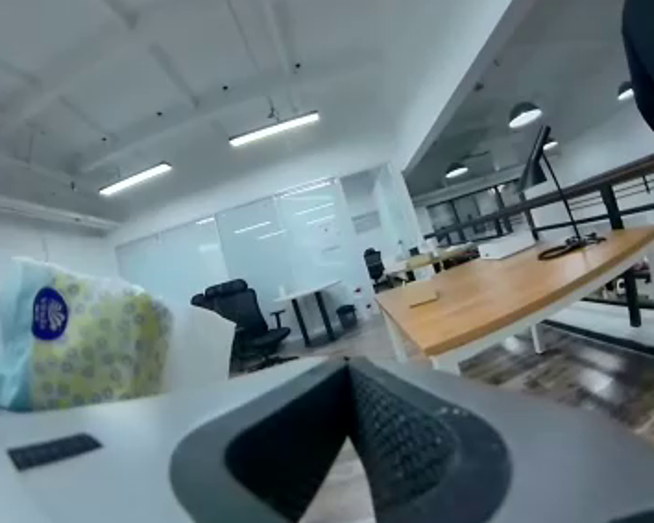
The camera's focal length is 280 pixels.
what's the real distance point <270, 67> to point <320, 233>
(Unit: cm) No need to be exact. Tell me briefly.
Best guess: 262 centimetres.
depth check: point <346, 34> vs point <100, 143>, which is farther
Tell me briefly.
Point <100, 143>, by depth.
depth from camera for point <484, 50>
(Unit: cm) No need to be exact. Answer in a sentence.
It's roughly 149 centimetres from the lens.
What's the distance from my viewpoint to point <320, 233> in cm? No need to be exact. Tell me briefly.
Close to 452 centimetres.
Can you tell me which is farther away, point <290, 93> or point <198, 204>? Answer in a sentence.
I'd go with point <198, 204>.
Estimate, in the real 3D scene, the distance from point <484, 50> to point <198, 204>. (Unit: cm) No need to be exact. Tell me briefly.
Roughly 470 centimetres in a straight line.
